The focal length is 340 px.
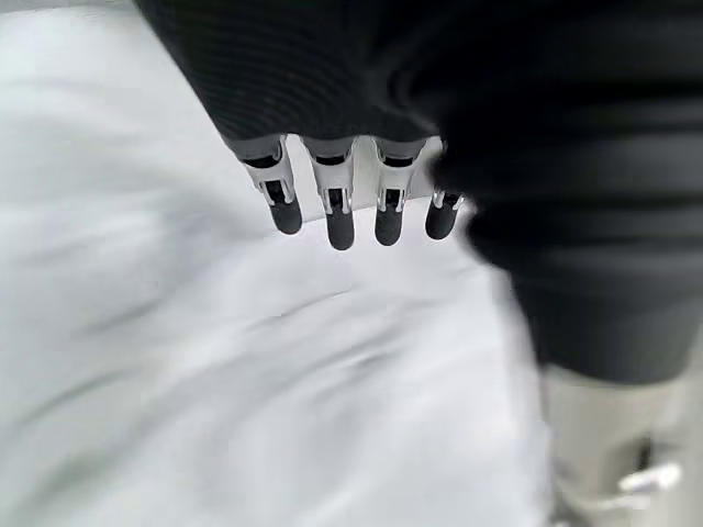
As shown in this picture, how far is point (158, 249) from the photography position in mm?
284

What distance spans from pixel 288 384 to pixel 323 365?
0.035 meters

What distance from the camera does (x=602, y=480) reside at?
0.108 m

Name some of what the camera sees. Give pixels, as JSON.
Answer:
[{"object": "white cloth", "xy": [220, 385]}]

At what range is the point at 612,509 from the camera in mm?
123

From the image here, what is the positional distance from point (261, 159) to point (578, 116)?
88 millimetres

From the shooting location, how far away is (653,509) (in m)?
0.171

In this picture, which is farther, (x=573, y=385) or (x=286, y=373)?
(x=286, y=373)

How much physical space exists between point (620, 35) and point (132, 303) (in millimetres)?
314

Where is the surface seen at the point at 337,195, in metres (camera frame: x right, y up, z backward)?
(-0.009, 0.037, -0.144)

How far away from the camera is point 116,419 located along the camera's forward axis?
256mm

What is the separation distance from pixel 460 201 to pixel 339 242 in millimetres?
59

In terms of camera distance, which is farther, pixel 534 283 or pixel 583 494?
pixel 583 494

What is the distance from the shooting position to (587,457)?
0.333 ft

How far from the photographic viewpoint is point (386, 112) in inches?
2.83

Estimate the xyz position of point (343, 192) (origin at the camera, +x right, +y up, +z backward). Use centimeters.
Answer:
(-0.7, 3.7, -14.2)

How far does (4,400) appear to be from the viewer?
0.767 feet
